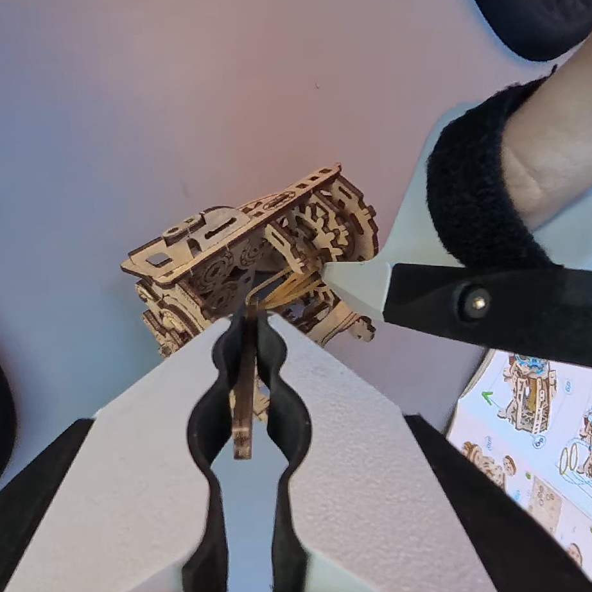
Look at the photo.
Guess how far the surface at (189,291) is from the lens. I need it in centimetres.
~16.7 centimetres
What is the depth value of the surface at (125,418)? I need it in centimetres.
~9.1 centimetres
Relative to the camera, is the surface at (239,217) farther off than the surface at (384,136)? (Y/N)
N
